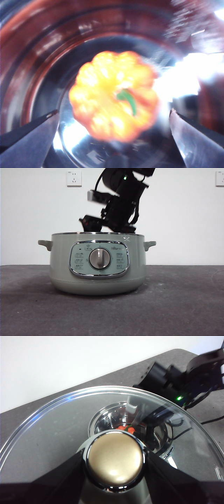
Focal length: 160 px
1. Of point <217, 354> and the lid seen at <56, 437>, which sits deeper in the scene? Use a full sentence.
Between point <217, 354> and the lid seen at <56, 437>, the one lying at greater depth is the lid seen at <56, 437>.
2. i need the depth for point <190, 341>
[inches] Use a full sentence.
The photo places point <190, 341> at a depth of 47.1 inches.
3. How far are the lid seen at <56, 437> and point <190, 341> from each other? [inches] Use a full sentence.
The 3D distance between the lid seen at <56, 437> and point <190, 341> comes to 46.6 inches.
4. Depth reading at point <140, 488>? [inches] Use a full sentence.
The depth of point <140, 488> is 5.9 inches.
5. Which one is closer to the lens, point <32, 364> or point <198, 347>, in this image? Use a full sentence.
Between point <32, 364> and point <198, 347>, the one that comes first in depth is point <32, 364>.
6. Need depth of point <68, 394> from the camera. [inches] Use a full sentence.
The camera sees point <68, 394> at a depth of 8.9 inches.
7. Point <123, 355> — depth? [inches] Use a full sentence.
Measured from the camera, point <123, 355> is 37.1 inches away.
